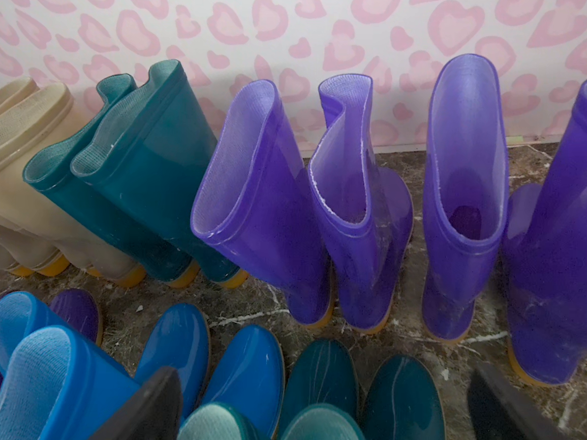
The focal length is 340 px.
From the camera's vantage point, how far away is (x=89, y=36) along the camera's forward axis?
1.921 feet

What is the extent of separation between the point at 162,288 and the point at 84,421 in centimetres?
38.1

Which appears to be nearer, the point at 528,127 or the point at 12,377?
the point at 12,377

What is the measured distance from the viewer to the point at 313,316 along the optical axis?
16.93 inches

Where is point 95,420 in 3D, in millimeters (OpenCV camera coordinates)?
(-107, 101, 206)

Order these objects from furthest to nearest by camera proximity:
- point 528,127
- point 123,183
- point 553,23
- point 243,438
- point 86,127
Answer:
point 528,127, point 553,23, point 86,127, point 123,183, point 243,438

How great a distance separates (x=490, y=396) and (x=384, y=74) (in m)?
0.526

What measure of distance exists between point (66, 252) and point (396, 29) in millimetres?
591

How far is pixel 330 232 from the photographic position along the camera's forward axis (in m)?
0.245

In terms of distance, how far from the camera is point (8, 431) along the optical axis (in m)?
0.210

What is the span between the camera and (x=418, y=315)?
44.0 cm

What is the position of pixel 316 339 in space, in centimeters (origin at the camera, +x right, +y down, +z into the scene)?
(3.1, 13.4, 42.7)

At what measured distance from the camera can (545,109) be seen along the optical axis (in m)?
0.515

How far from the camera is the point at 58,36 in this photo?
0.598m

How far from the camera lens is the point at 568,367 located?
0.297 m

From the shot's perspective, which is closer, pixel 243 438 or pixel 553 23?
pixel 243 438

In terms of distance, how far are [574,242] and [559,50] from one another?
390 millimetres

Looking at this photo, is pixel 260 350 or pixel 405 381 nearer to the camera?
pixel 405 381

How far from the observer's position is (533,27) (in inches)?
16.80

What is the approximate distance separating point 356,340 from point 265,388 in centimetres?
12.4

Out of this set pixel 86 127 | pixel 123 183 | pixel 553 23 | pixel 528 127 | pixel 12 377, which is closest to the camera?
pixel 12 377

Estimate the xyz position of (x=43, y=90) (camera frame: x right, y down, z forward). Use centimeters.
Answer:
(-31.1, -15.3, 44.4)

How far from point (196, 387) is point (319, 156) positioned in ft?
1.064
